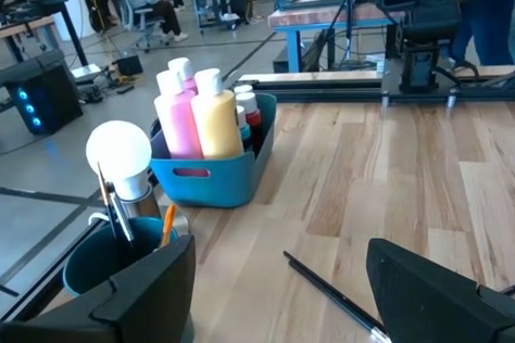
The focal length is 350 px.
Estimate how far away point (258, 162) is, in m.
0.448
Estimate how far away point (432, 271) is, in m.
0.081
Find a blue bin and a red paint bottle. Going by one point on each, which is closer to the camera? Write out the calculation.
Blue bin: at (224, 189), depth ≈ 42.6 cm
Red paint bottle: at (246, 99), depth ≈ 48.1 cm
Depths: 42.6 < 48.1
Closer to the camera: blue bin
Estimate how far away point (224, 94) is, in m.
0.389
